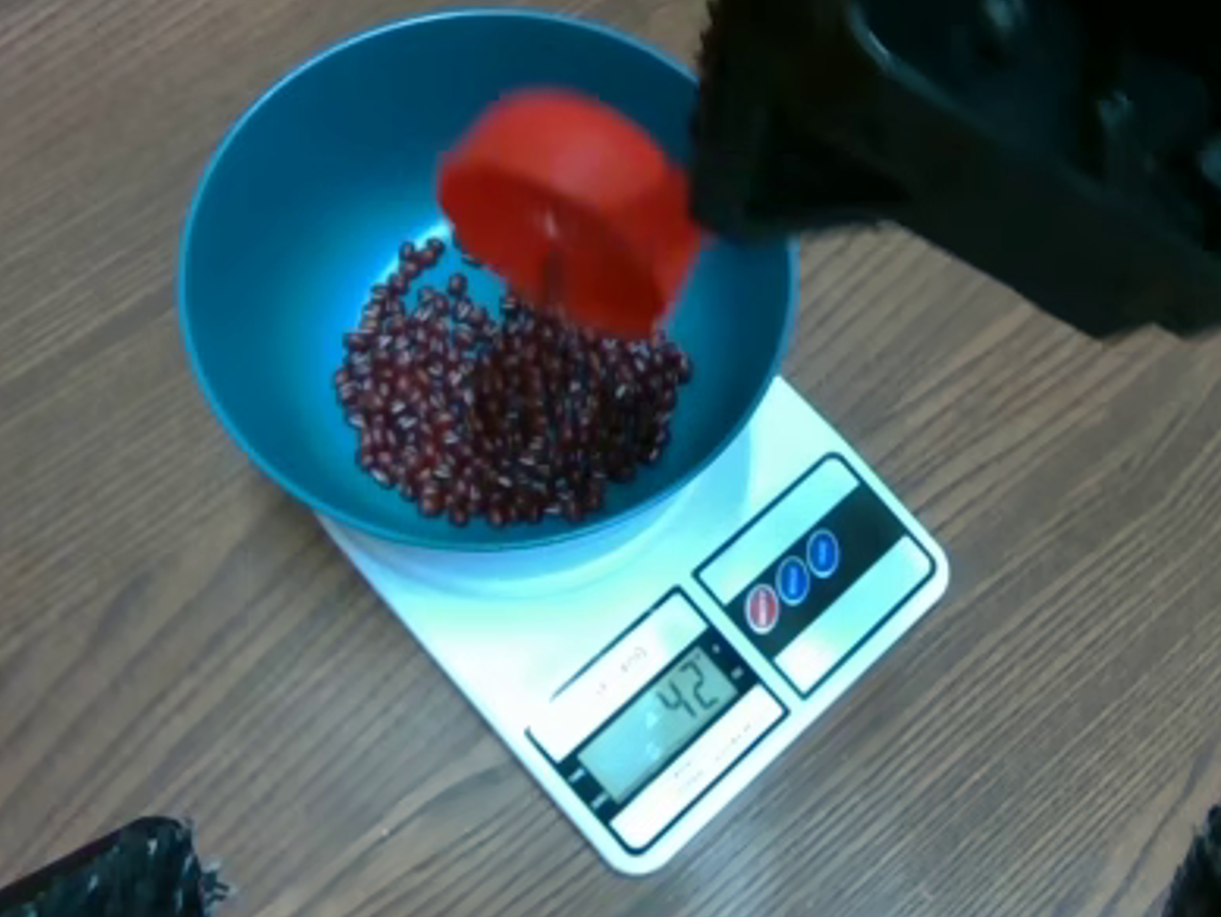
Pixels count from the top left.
The estimated distance from the display at x=688, y=692 to the round blue bowl at x=312, y=202 is 19.4 cm.
Of the orange scoop at x=557, y=180 and the display at x=688, y=692, the one nearer the lens is the orange scoop.
To grasp the orange scoop at x=557, y=180, the gripper must open about 5.7 cm.
The z-distance from the camera to the white scale at x=648, y=645 is 32.9 cm.
